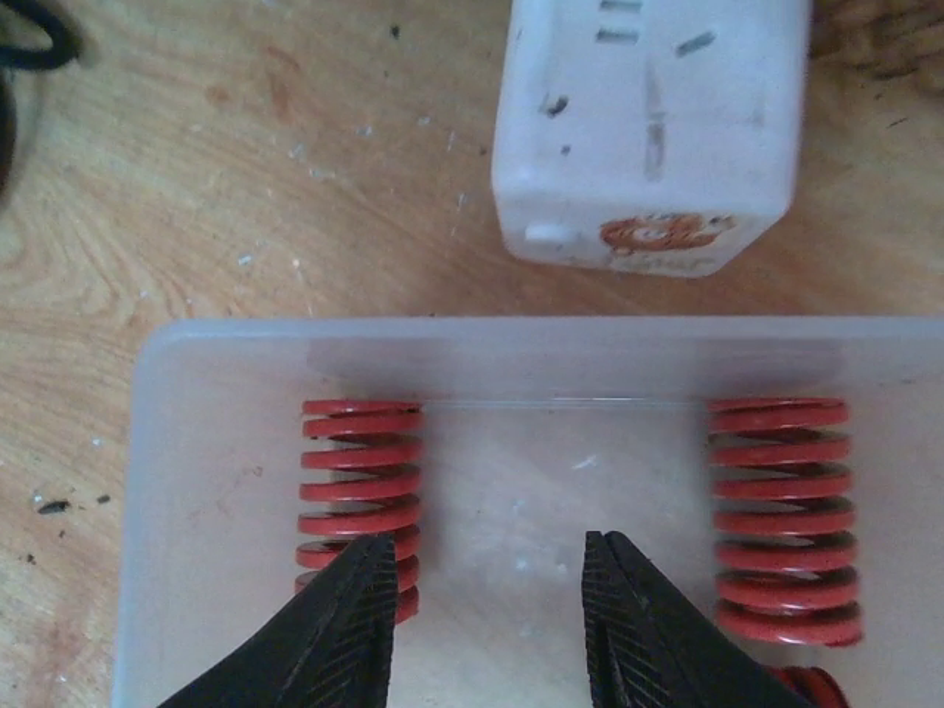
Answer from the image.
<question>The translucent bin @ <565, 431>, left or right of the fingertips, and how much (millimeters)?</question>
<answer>right: 21</answer>
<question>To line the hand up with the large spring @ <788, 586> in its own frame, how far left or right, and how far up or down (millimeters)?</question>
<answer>right: 63, down: 22</answer>
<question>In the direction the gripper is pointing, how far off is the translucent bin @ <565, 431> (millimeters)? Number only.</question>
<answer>60</answer>
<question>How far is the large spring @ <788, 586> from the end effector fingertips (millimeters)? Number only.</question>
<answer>68</answer>
